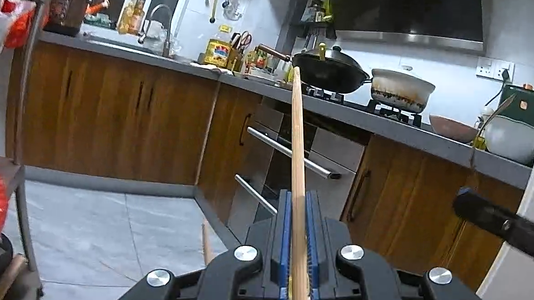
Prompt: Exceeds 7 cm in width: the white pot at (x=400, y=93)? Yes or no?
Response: yes

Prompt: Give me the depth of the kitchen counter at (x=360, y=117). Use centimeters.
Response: 72 cm

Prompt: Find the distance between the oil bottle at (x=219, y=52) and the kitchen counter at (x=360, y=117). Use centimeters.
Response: 134 cm

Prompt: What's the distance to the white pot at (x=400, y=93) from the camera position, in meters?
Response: 0.90 m

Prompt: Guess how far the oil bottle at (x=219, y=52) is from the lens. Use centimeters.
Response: 176 cm

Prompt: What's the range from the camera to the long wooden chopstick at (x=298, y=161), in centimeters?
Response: 14 cm

